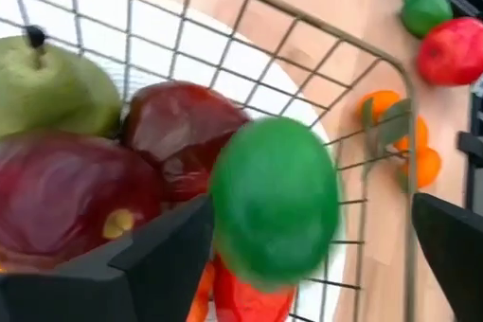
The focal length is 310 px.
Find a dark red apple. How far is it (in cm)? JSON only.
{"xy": [183, 119], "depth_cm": 17.6}
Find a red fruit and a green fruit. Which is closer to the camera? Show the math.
Red fruit: pixel (456, 51), depth ≈ 33.9 cm
Green fruit: pixel (427, 8), depth ≈ 37.6 cm
Comparison: 33.9 < 37.6
Closer: red fruit
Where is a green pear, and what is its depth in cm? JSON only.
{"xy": [46, 89], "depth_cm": 14.0}
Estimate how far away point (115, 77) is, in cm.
23.5
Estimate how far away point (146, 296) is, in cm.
6.6
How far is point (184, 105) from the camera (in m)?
0.181
